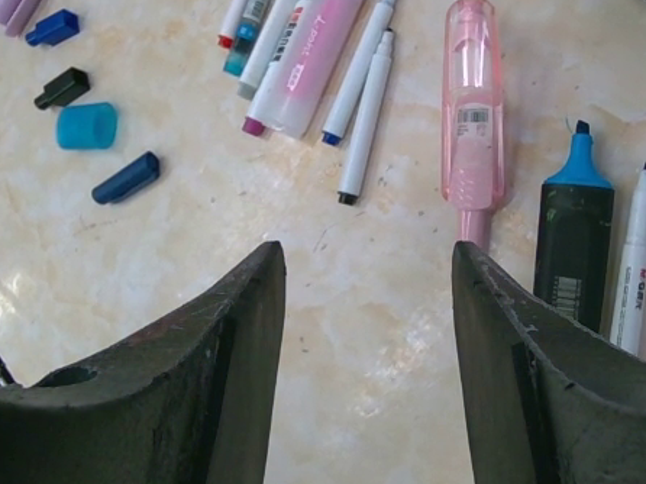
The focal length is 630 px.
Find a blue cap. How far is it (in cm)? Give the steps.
Location: (89, 119)
Edge pixels: (57, 126), (116, 126)
Apparent size = 116 - 57 = 59 px
True size ≈ 3.3 cm
Distance from the camera = focal length · true size / apparent size = 630 · 3.3 / 59 = 35.2 cm
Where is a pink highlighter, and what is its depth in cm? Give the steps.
Location: (472, 138)
Edge pixels: (443, 123), (501, 123)
Apparent size = 501 - 443 = 58 px
True size ≈ 2.4 cm
Distance from the camera = focal length · true size / apparent size = 630 · 2.4 / 58 = 26.1 cm
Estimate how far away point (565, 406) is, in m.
0.062
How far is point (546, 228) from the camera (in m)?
0.243
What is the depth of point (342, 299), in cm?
28.4
